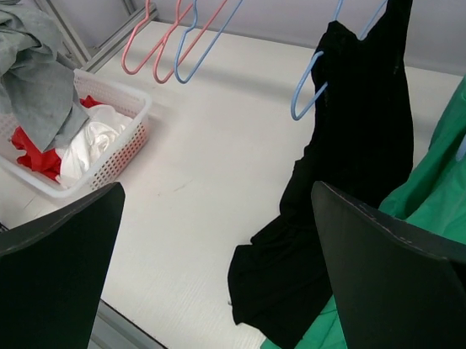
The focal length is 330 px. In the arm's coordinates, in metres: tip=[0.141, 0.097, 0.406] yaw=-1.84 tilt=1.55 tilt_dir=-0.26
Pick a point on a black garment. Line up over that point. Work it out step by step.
Black garment: at (359, 150)
Where the gripper would land: (271, 333)
Offset right in the picture ≈ 0.164 m
Offset up in the picture ≈ 0.242 m
Picture right, in the arm's axes = (cos(yaw), sin(yaw)) = (cos(-1.84), sin(-1.84)) = (-0.266, -0.964)
Picture up, in the arm's axes = (-sin(yaw), cos(yaw)) = (0.964, -0.266)
Move = offset right × picture right + offset up × picture up = 0.164 × (-0.266, -0.964) + 0.242 × (0.964, -0.266) = (0.190, -0.222) m
Target = tip + move = (0.141, 0.097) + (0.190, -0.222) = (0.331, -0.125) m
Length of the move = √(0.190² + (-0.222)²) = 0.292 m
Lined up already (within 0.02 m)? 0.292 ≥ 0.02, so no
